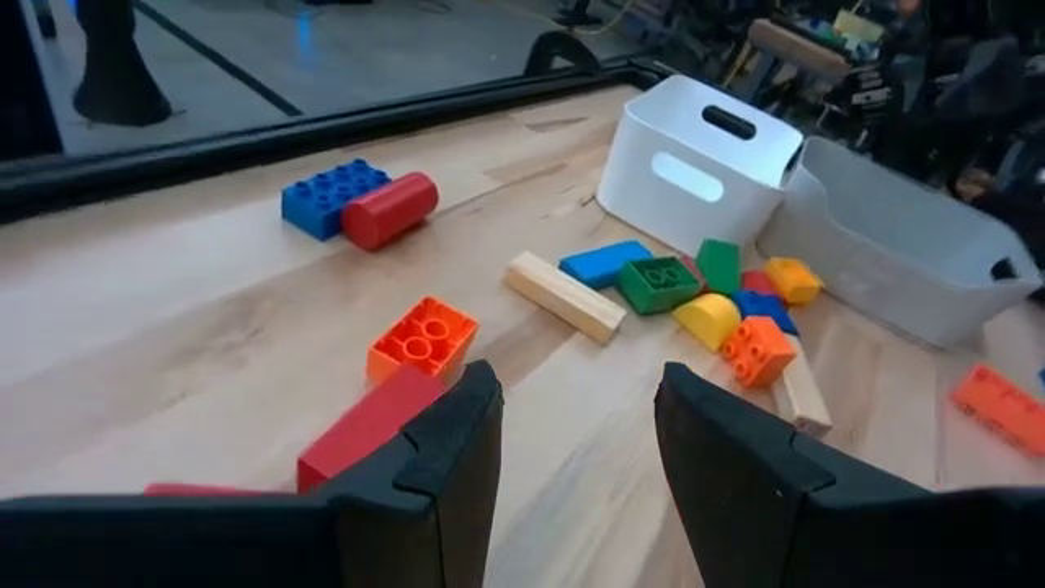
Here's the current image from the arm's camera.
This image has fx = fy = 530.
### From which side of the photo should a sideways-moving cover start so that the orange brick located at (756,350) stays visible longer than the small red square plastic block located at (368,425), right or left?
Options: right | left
left

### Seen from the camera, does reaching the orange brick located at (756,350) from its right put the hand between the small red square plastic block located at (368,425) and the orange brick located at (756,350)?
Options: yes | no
no

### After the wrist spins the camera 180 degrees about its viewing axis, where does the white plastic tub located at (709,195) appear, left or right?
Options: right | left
left

